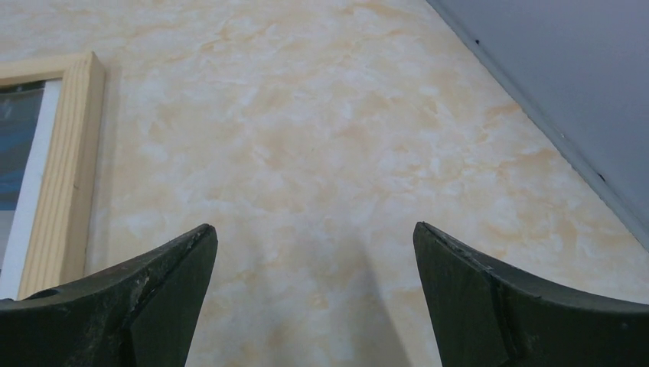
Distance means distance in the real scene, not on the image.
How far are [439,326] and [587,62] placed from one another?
273mm

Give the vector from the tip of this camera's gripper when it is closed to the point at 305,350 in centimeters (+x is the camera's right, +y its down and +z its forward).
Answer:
(-0.6, 6.9, 2.9)

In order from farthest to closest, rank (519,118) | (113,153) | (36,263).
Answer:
1. (519,118)
2. (113,153)
3. (36,263)

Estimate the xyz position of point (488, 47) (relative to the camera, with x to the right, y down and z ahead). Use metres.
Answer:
(0.174, -0.147, 0.349)

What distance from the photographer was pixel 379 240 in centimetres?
21.3

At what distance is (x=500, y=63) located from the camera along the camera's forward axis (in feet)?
1.115

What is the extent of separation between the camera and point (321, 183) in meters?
0.234

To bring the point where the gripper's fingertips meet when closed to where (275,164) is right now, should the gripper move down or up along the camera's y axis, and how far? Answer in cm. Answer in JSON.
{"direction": "up", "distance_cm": 3.6}

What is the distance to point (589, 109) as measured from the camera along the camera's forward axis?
27.2cm

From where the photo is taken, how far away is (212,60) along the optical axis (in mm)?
302

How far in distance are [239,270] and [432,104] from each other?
0.661 feet

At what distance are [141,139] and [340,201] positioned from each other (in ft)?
0.525

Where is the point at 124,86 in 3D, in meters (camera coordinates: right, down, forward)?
(-0.173, -0.086, 0.283)

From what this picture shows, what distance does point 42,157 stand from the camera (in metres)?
0.229

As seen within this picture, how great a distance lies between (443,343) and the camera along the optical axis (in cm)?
11.7

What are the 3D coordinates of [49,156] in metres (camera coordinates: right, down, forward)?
(-0.185, -0.020, 0.219)

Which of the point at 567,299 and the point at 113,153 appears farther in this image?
the point at 113,153

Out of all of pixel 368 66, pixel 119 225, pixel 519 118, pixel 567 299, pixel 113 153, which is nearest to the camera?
pixel 567 299

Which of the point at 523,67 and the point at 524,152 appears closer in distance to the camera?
the point at 524,152

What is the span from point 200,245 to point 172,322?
0.031 meters

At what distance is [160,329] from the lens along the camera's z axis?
0.096 meters

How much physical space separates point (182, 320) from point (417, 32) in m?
0.329

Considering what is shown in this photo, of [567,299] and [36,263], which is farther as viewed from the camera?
[36,263]

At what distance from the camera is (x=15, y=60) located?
0.974 feet

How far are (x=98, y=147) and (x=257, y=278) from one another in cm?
16.3

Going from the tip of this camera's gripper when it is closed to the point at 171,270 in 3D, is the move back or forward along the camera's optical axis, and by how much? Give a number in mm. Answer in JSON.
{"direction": "back", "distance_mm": 46}

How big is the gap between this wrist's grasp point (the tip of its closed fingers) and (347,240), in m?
0.068
